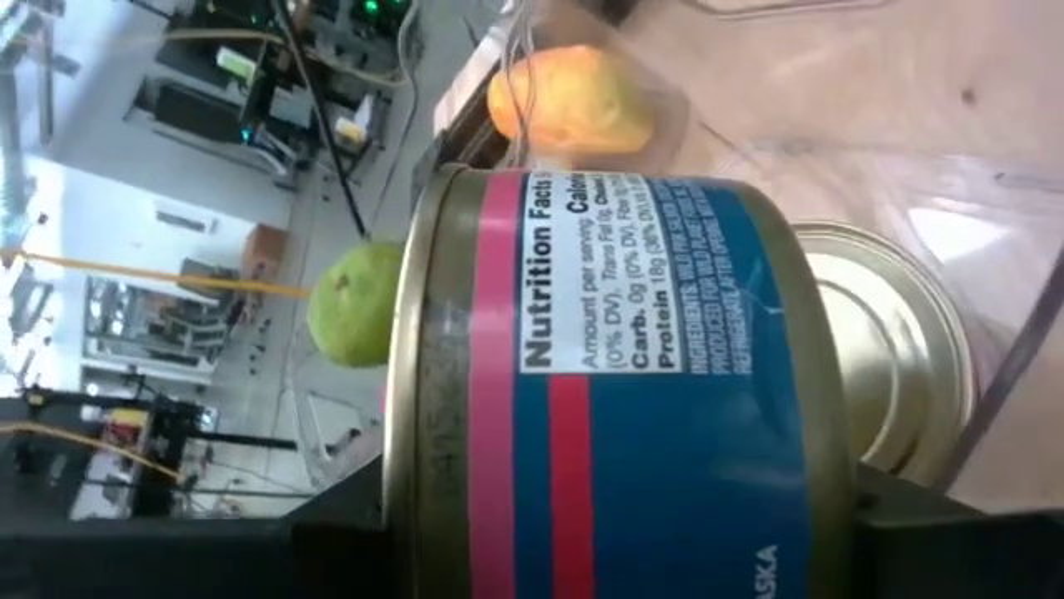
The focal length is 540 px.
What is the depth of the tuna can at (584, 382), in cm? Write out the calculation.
Real size ≈ 4.8 cm
Endpoints: (389, 382), (840, 382)
Size in the image = 840 − 389 = 451 px
Depth = focal length × real size / size in the image = 540 × 4.8 / 451 = 5.7 cm
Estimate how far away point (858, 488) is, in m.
0.06
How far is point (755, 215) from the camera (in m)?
0.07
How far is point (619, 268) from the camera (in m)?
0.06
